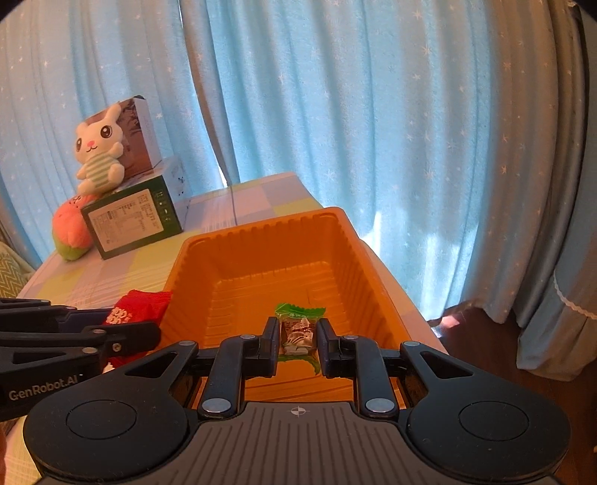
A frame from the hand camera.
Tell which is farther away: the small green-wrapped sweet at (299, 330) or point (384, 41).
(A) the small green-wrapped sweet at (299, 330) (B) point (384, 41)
B
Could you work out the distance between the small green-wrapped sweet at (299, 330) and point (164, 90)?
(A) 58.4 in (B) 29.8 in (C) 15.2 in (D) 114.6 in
B
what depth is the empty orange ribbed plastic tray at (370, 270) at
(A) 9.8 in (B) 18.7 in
A
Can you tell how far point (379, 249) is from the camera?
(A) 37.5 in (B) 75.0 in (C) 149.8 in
A
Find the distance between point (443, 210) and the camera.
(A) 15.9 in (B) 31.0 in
B
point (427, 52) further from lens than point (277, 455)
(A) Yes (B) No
A
